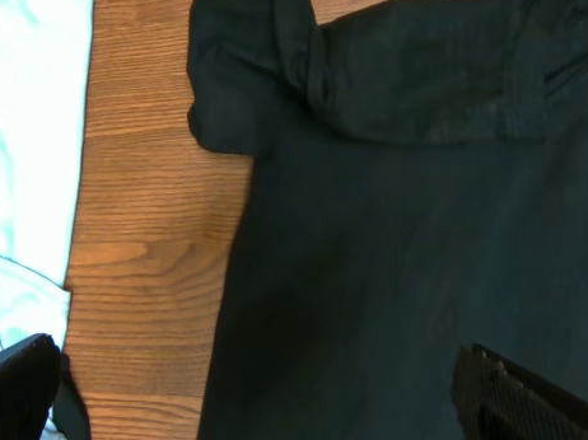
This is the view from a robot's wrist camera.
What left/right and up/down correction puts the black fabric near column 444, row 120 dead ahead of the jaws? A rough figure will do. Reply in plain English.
The in-plane displacement between the gripper axis and the black fabric near column 444, row 120 amounts to 13 cm right and 0 cm up.
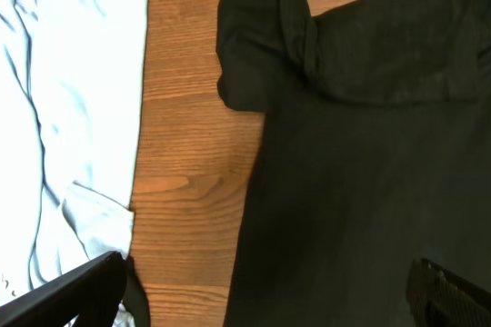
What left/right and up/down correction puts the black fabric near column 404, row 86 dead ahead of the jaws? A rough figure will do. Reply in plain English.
The in-plane displacement between the gripper axis and the black fabric near column 404, row 86 amounts to 13 cm right and 1 cm up.
